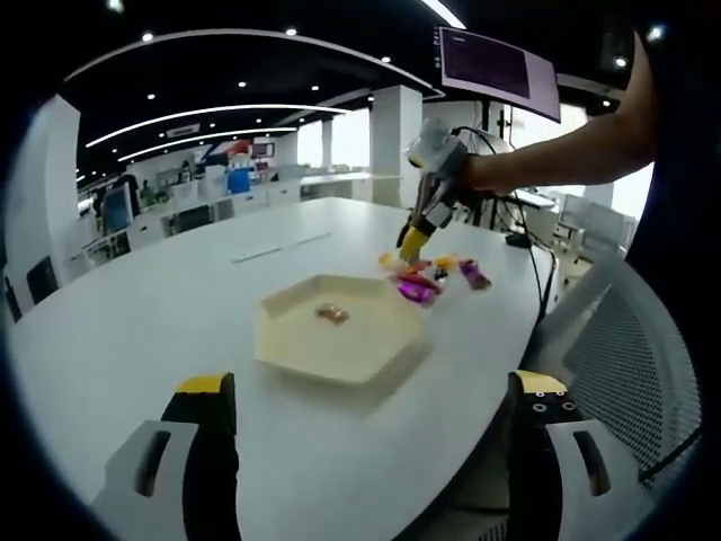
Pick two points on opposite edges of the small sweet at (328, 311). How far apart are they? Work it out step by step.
Real size ≈ 4.6 cm
Edges: (317, 307), (347, 318)
Size in the image = √((347 − 317)² + (318 − 307)²) = 32 px
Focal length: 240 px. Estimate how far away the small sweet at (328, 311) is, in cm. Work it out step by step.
Distance = focal length × real size ÷ size in the image = 240 × 4.6 ÷ 32 = 34.5 cm
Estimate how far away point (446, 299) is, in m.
0.38
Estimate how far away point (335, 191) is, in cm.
330.9
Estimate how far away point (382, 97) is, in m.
3.83
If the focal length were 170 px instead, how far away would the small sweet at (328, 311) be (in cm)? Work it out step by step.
Distance = focal length × real size ÷ size in the image = 170 × 4.6 ÷ 32 = 24.4 cm
